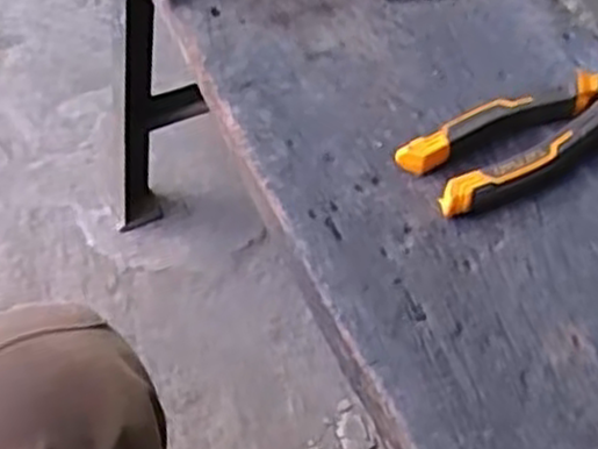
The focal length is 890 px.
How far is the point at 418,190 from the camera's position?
1.660 feet

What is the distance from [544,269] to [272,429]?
44.7 cm

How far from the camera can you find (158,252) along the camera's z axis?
971 mm

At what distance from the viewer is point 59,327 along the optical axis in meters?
0.39

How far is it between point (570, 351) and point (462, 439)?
0.247ft

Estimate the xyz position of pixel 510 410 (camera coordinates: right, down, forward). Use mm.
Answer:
(101, 88, 427)

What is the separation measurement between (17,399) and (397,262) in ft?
0.69

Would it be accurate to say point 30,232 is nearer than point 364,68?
No

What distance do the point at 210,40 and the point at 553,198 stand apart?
0.24 m

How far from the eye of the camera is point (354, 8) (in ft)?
1.97

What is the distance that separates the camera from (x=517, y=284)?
0.47 metres

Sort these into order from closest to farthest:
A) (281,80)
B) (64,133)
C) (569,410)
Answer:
(569,410)
(281,80)
(64,133)

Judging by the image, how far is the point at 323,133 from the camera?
52.9cm

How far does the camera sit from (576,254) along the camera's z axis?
1.565 feet

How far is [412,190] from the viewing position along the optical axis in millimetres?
506

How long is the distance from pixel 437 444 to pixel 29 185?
0.75m

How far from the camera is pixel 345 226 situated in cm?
49.0

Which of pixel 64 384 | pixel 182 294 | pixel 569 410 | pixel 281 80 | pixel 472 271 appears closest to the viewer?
pixel 64 384

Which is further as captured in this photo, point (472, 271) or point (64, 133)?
point (64, 133)

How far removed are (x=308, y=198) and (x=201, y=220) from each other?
505 mm

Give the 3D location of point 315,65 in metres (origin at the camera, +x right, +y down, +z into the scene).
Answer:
(0.010, -0.101, 0.567)

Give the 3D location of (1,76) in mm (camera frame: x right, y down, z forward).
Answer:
(-385, -192, 1150)
